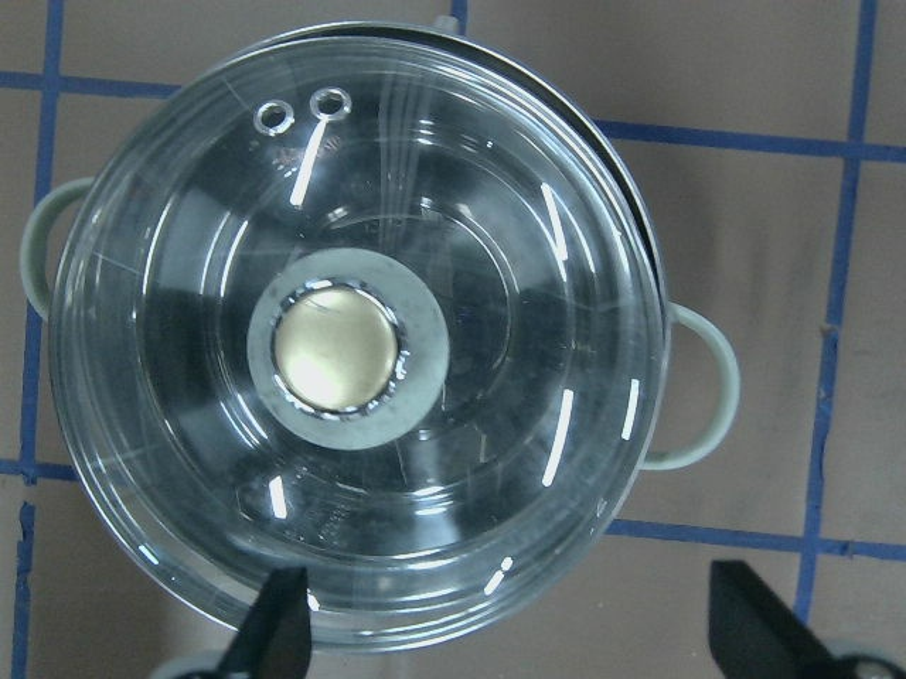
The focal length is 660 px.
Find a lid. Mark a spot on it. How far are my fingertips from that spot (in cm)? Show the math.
Where the fingertips would meet: at (504, 576), depth ≈ 16.0 cm
Lid: at (360, 328), depth ≈ 20.3 cm
Forward = object depth - fingertip depth = 20.3 - 16.0 = 4.3 cm
Right of the fingertips ≈ -4.1 cm
Down from the fingertips ≈ -6.1 cm
Distance = √(forward² + right² + down²) = √(4.3² + (-4.1)² + (-6.1)²) = 8.5 cm
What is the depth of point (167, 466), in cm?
27.5
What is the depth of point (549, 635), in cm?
40.5
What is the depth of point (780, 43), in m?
0.385
